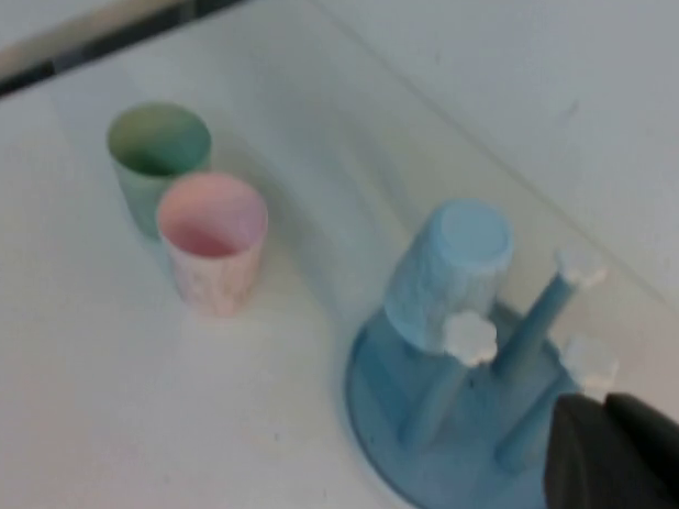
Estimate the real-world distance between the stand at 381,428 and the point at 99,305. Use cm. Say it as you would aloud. twenty-four centimetres
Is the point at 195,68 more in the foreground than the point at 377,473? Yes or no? no
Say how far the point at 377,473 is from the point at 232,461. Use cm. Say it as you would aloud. ten centimetres
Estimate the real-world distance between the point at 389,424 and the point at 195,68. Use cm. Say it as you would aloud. forty-two centimetres
